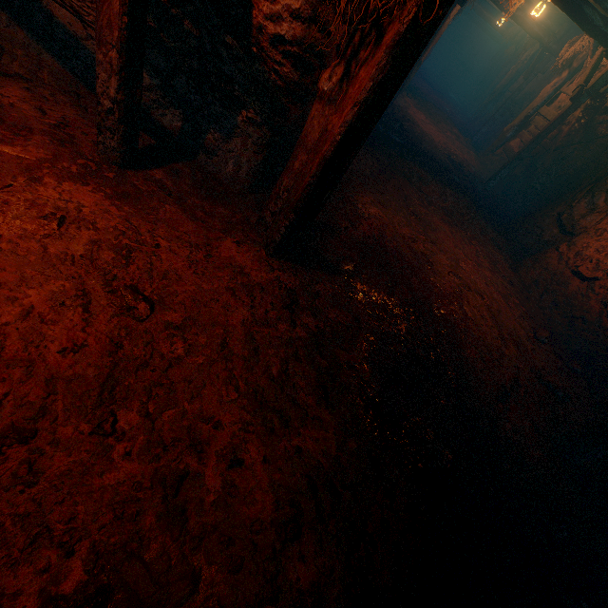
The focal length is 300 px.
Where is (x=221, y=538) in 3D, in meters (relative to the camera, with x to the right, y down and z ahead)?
(-0.41, 1.17, 1.52)

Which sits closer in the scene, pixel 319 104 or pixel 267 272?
pixel 319 104

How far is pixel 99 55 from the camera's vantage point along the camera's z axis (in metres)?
2.08

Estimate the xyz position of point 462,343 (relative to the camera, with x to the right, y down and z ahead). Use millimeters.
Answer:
(1979, 493, 3803)

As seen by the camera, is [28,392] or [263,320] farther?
[263,320]

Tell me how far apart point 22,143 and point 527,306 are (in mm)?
7060

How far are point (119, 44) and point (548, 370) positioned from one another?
235 inches

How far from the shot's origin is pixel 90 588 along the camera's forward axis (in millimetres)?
1296

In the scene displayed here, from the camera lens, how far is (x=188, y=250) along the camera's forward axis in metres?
2.57

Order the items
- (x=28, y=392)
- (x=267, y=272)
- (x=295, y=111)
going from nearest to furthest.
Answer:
(x=28, y=392)
(x=267, y=272)
(x=295, y=111)

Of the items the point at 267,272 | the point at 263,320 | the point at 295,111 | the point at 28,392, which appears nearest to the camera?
the point at 28,392

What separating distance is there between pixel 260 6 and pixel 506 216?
9.07 metres

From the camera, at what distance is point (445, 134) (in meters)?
11.7

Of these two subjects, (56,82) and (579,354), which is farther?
(579,354)

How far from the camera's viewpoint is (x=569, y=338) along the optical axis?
5.19m

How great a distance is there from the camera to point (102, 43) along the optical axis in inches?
79.9

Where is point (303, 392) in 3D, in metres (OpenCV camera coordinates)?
(0.00, 0.66, 2.26)

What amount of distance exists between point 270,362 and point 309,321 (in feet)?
2.07

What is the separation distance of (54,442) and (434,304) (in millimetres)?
3921

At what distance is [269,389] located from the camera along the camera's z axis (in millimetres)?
2154

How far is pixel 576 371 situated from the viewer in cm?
475

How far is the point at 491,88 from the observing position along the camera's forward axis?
1895 centimetres

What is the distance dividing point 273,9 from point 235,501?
331cm
